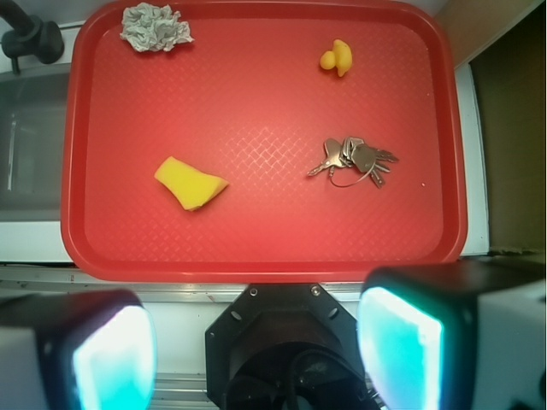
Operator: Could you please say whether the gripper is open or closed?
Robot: The gripper is open, with its two glowing fingers well apart.
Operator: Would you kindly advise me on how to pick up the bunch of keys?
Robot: Please grip several of the keys together, or the ring that joins them, so that the bunch lifts as one without slipping.
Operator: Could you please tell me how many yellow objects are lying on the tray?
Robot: There are two yellow objects on the tray.
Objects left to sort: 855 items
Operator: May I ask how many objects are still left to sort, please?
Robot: 855 items
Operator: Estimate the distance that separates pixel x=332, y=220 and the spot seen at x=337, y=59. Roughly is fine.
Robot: About 7 in.
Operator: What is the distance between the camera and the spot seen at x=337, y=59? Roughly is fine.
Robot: About 11 in.
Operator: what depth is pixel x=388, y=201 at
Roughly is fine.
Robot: About 12 in.
